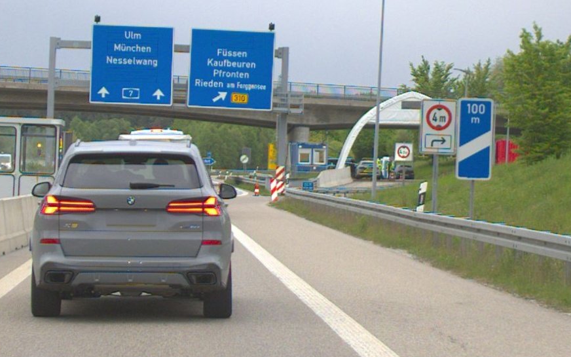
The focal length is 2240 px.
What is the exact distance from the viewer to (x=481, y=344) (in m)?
19.6

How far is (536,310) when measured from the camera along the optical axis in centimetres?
2454

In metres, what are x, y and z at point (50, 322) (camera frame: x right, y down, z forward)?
(-2.23, 1.36, 21.24)

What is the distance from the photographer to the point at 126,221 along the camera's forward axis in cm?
2077

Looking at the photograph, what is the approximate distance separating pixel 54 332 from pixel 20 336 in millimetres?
973

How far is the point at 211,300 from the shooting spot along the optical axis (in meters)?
21.6

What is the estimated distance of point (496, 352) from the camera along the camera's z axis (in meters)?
18.7

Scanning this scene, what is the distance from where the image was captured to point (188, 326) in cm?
2110

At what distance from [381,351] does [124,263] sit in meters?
3.20

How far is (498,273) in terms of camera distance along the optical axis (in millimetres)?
32027

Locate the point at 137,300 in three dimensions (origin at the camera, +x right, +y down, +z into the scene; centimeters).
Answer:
(-140, 114, 2119)

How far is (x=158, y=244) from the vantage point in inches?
817

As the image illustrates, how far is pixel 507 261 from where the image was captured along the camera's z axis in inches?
1357

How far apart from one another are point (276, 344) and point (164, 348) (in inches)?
41.2

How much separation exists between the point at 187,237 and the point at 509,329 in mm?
3148

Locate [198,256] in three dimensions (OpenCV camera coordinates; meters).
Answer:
(-0.81, 0.72, 20.81)
